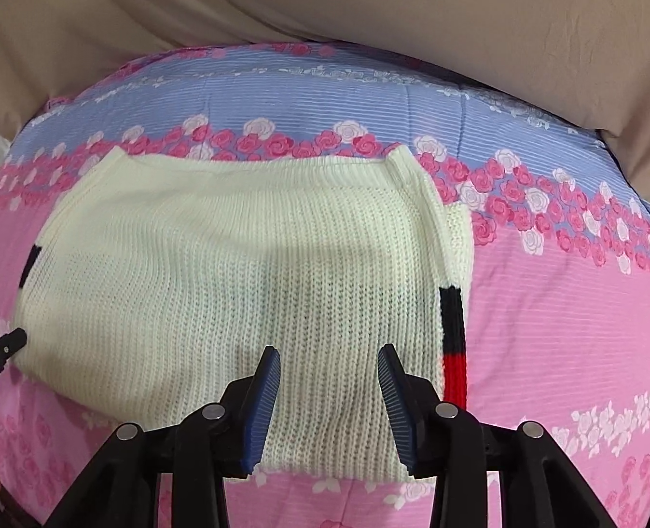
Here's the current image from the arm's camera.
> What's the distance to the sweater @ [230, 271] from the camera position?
Close to 20.4 centimetres.
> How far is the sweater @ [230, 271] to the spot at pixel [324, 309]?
It's about 7.1 centimetres.
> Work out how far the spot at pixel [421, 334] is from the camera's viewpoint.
Depth: 19.0 centimetres.
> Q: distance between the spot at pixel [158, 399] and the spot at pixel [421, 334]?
I get 20.1 centimetres.
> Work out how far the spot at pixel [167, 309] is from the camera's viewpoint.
20.4 centimetres from the camera.
